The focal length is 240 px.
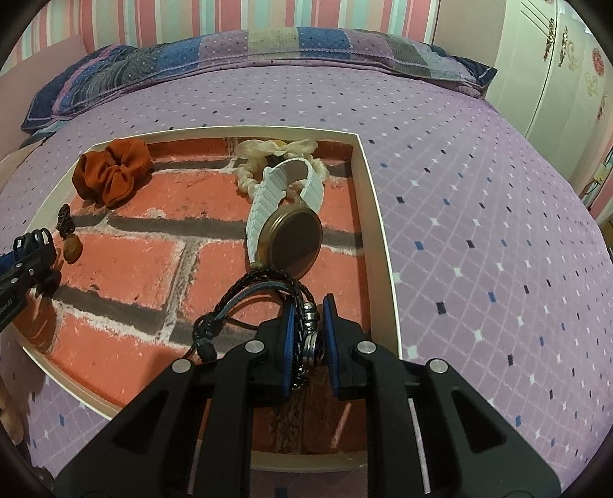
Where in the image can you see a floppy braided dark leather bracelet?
[260,287]

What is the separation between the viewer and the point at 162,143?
0.206 metres

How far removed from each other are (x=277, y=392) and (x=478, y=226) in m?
0.219

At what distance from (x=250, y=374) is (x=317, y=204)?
0.107 metres

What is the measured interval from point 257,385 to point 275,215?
3.26 inches

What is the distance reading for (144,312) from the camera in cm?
12.0

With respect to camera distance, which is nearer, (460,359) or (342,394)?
(342,394)

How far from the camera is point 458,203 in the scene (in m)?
0.199

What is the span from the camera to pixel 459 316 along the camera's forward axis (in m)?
0.129

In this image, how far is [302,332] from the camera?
0.100 metres

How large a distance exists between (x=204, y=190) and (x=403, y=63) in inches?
33.21

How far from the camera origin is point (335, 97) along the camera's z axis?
36.5cm

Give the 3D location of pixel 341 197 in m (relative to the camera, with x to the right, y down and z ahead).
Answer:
(0.030, -0.039, 0.192)

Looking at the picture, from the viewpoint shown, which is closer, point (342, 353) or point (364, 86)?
point (342, 353)

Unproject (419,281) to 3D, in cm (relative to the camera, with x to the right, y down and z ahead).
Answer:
(7.7, 2.6, 14.6)

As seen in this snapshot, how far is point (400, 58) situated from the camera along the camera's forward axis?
600 mm

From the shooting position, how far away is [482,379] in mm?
100

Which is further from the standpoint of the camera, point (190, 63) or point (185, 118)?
point (190, 63)
